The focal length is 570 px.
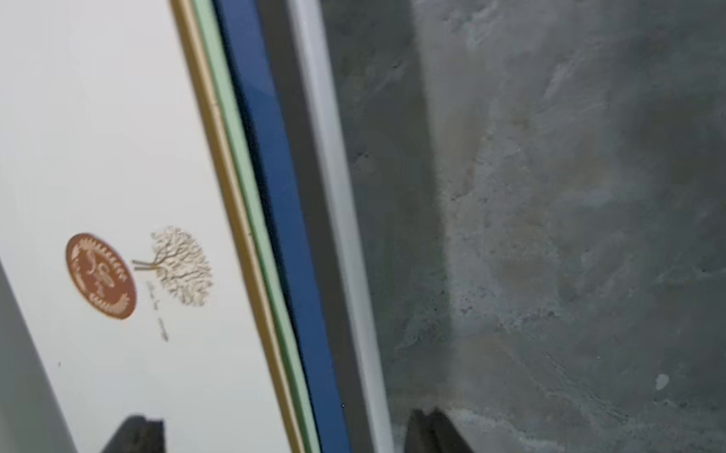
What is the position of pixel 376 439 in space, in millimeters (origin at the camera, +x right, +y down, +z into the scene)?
(2, 62, 201)

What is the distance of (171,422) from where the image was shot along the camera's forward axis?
196 mm

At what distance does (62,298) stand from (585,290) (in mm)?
232

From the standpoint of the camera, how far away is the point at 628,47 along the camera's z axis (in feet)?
0.817

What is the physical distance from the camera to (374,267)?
261mm

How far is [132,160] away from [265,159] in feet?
0.127

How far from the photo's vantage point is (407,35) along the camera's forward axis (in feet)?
0.721

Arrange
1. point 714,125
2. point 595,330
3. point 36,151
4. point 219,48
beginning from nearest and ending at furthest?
point 219,48, point 36,151, point 714,125, point 595,330

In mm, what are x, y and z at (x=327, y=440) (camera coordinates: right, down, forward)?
(-13, 59, 187)

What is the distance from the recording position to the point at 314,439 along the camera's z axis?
0.185m

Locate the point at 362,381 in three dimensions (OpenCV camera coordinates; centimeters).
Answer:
(-0.2, 4.4, 19.2)

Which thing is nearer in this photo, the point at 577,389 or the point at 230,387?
the point at 230,387

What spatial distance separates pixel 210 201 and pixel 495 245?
15.8 centimetres

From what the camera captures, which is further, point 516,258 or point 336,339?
point 516,258

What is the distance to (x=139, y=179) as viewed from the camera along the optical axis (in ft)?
0.508

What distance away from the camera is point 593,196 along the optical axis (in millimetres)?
276

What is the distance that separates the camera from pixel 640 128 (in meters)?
0.268

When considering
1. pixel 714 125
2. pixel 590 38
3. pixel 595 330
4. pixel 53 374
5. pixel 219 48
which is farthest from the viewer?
pixel 595 330

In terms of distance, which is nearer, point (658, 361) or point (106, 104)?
point (106, 104)

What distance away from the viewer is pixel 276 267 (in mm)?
167

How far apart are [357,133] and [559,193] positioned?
9.8 centimetres

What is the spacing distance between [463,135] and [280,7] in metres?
0.123

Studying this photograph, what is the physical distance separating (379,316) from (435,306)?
0.084 ft
